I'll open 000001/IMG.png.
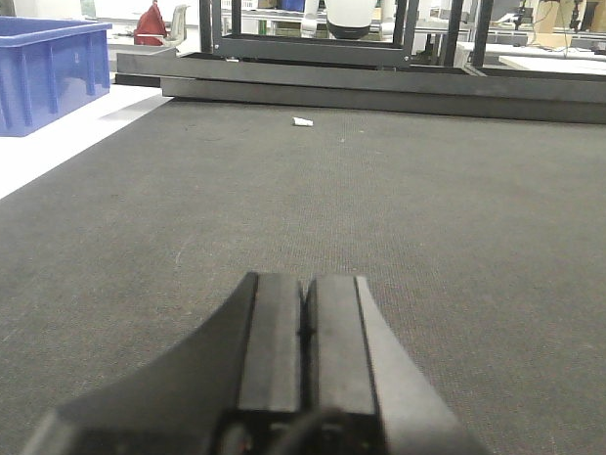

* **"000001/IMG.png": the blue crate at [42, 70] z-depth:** 78.5 cm
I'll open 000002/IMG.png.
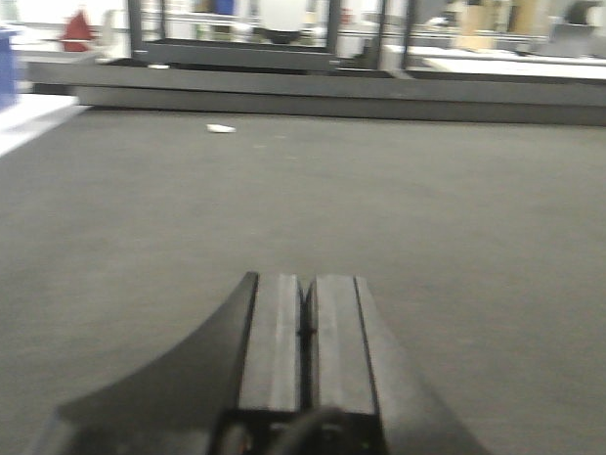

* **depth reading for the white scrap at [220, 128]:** 83.2 cm
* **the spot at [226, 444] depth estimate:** 6.8 cm
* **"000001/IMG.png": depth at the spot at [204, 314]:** 34.3 cm
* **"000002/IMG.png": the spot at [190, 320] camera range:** 35.0 cm
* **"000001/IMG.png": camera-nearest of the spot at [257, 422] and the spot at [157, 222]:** the spot at [257, 422]
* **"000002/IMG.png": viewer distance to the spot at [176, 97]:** 93.3 cm
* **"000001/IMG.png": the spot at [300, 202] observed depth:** 53.9 cm
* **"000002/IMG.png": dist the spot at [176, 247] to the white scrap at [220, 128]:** 42.7 cm
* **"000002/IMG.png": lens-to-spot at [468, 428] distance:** 28.5 cm
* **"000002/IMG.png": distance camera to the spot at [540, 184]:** 66.8 cm
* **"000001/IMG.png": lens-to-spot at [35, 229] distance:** 44.9 cm
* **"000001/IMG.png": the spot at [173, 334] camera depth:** 32.2 cm
